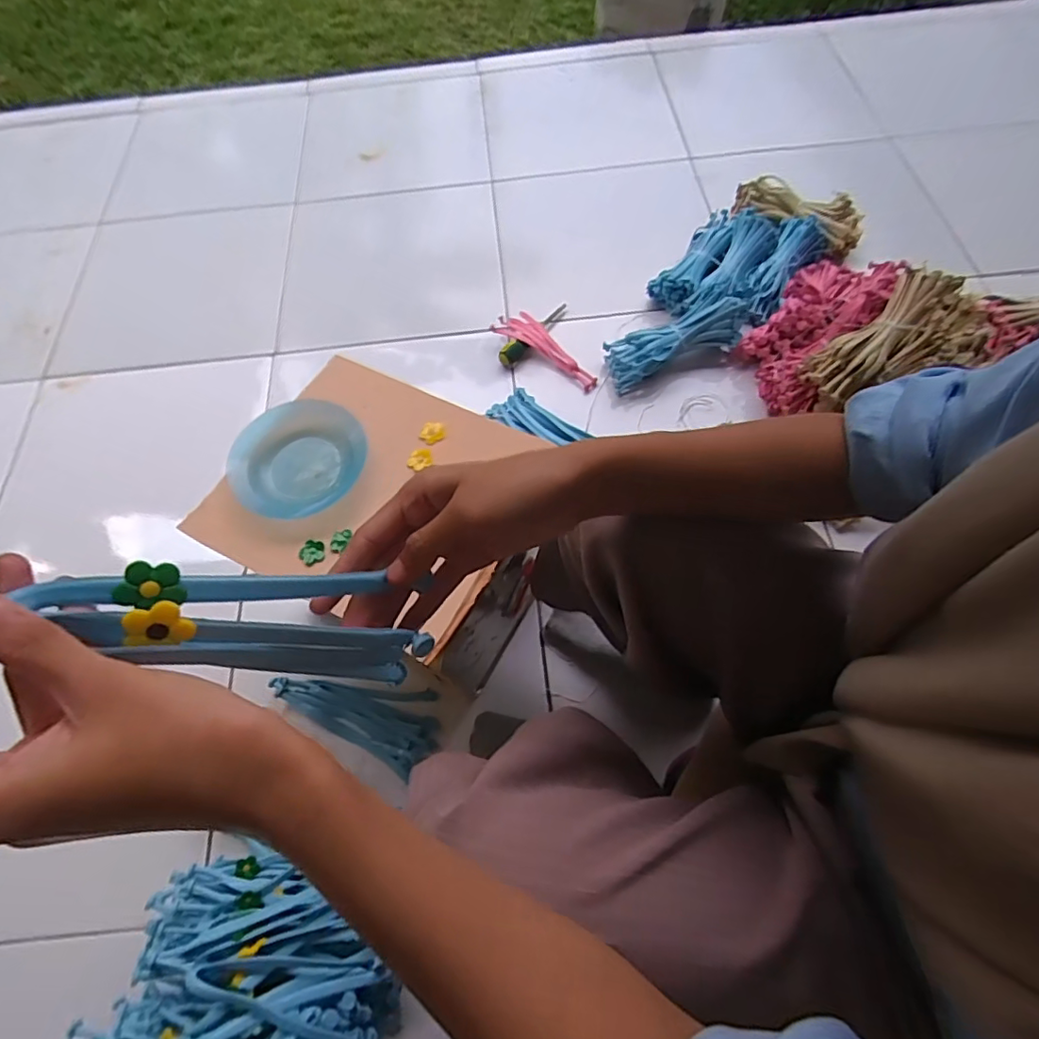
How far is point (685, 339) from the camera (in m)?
0.83
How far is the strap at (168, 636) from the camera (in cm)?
23.9
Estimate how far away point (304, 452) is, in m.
0.53
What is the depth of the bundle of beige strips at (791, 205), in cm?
96.5
